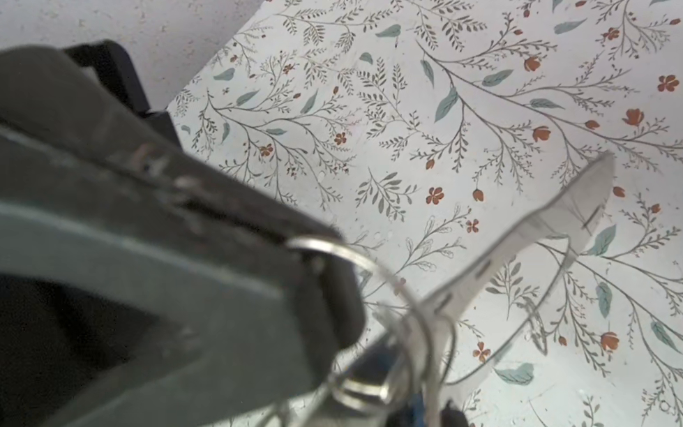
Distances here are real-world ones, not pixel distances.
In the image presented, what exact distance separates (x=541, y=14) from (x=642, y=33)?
0.098m

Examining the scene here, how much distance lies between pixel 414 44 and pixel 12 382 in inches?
18.31

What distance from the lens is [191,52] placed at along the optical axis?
0.706 m

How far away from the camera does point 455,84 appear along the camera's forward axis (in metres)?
0.441

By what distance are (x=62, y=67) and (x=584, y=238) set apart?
33.1 centimetres

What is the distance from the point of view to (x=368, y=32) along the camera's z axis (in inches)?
20.87

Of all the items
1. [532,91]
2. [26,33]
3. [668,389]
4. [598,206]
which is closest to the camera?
[668,389]

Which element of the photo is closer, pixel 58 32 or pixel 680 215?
pixel 680 215

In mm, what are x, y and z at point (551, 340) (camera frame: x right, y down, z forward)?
(148, 83, 314)

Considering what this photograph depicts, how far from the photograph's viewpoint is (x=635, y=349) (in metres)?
0.285

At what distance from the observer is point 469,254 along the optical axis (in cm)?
36.7

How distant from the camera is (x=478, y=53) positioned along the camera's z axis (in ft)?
1.450

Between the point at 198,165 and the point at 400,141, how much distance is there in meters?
0.391

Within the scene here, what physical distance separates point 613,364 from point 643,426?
0.119 ft

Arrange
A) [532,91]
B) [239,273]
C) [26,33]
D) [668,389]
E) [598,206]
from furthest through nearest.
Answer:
[26,33], [532,91], [598,206], [668,389], [239,273]

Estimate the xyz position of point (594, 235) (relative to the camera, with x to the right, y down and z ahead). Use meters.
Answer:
(0.189, 0.016, 0.323)

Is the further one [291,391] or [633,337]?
[633,337]

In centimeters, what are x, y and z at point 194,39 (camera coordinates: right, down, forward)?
(-20.1, -23.4, 69.8)

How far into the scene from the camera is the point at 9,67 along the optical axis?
3.44 inches

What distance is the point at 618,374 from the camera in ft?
0.937

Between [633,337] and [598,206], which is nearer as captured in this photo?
[633,337]

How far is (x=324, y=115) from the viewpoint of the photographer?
0.507 metres

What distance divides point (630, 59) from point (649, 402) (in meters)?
0.258
